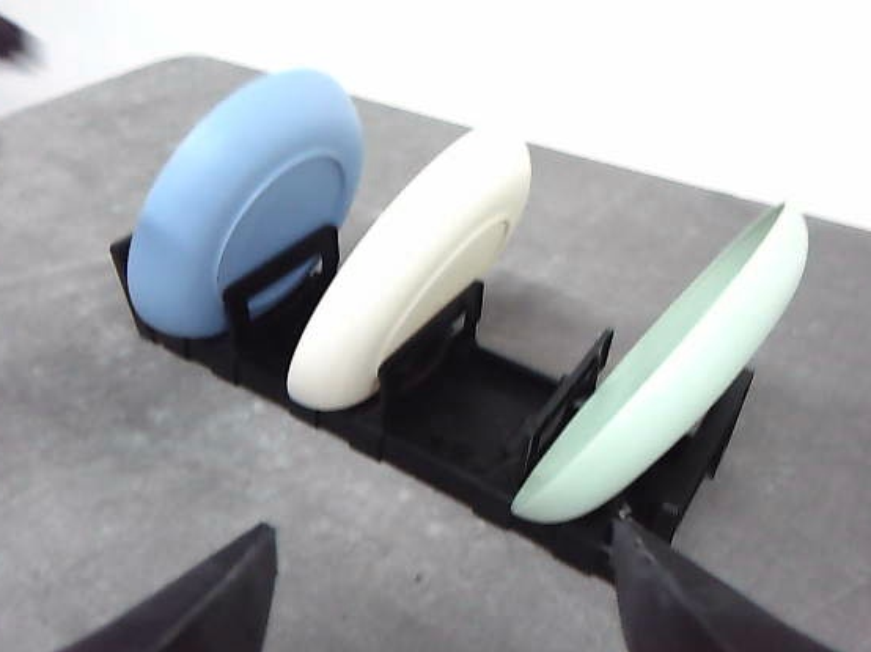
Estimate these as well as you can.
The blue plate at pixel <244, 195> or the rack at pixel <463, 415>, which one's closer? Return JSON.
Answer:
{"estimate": "blue plate"}
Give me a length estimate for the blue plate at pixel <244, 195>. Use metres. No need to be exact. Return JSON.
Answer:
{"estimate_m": 0.18}
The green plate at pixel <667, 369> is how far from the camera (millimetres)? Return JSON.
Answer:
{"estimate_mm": 265}
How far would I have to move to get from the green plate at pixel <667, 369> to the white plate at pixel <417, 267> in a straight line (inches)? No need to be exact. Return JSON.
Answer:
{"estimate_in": 5}
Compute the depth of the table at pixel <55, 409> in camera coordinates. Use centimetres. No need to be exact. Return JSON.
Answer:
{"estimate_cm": 47}
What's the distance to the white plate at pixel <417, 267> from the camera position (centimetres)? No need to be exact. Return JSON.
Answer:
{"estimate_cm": 34}
